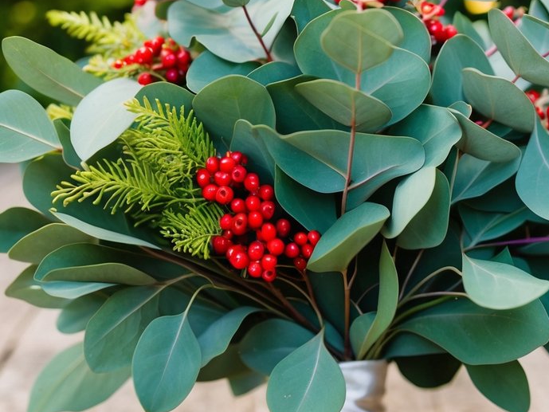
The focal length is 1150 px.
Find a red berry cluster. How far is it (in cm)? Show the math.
Position in the image: (251, 219)
Endpoints: (208, 158), (296, 269)
Size in the image = sqrt((296 - 208)^2 + (269 - 158)^2) = 142 px
Physical size ≈ 6.9 cm
Distance from the camera = focal length * physical size / size in the image = 1150 * 6.9 / 142 = 55.9 cm
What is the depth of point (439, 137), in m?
0.552
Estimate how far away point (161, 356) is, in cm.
56.2
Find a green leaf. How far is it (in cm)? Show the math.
Position in the image: (482, 331)
Endpoints: (401, 324), (548, 335)
Size in the image = sqrt((548 - 401)^2 + (335 - 324)^2) = 147 px
Physical size ≈ 7.3 cm
Distance from the camera = focal length * physical size / size in the image = 1150 * 7.3 / 147 = 57.1 cm
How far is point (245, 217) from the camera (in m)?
0.562
